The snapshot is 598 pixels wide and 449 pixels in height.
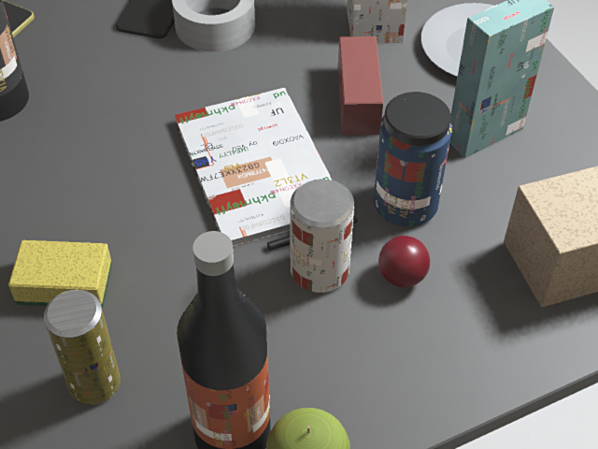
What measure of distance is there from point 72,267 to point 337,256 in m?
0.286

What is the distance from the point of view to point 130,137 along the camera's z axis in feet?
4.027

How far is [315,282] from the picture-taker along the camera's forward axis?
1061 millimetres

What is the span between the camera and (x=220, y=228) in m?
1.118

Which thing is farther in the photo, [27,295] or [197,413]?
[27,295]

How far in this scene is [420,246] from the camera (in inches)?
41.49

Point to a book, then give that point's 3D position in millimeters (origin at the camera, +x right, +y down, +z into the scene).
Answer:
(250, 162), at (-58, -75, 1183)

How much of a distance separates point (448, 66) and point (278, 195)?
317mm

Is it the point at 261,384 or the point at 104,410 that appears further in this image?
the point at 104,410

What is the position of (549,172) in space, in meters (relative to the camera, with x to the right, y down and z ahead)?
(0.306, -0.063, 1.193)

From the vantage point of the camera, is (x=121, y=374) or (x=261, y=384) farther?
(x=121, y=374)

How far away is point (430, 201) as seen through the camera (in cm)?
110.7

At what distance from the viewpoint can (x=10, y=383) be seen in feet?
3.301

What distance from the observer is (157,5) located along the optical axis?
4.526ft

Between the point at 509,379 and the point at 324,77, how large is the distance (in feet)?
1.618

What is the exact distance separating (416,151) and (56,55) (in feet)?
1.833

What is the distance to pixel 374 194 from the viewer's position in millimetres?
1147

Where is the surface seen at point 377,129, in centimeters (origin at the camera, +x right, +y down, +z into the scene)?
(9.9, -11.9, 122.3)

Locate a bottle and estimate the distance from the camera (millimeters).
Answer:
(224, 354), 798 millimeters
